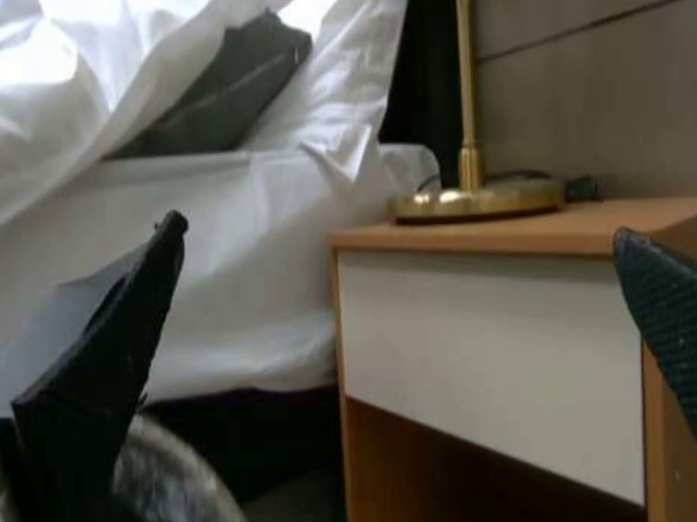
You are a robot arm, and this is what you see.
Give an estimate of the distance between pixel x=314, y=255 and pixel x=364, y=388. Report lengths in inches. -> 5.7 in
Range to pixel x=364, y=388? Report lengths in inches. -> 24.7 in
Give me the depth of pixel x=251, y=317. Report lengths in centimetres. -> 60.4 cm
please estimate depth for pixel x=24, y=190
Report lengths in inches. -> 17.8 in
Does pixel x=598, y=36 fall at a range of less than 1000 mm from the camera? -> yes
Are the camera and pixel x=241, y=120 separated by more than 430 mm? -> yes
